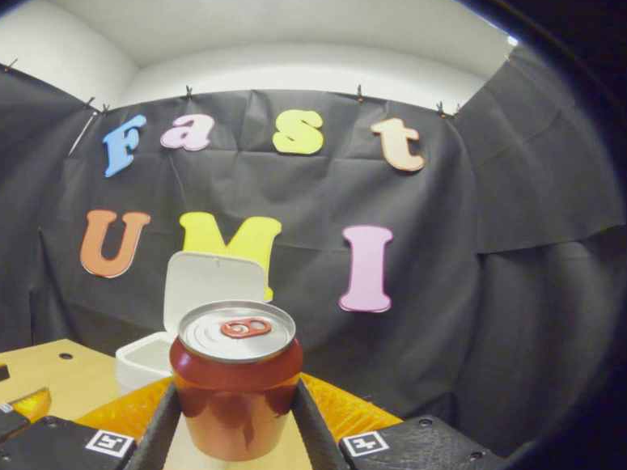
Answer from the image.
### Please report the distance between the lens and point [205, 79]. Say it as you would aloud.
one hundred eight centimetres

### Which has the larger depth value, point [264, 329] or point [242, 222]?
point [242, 222]

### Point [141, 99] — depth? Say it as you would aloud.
one hundred four centimetres

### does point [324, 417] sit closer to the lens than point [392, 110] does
yes

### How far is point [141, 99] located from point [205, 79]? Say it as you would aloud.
thirty-nine centimetres

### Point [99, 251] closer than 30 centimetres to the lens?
no

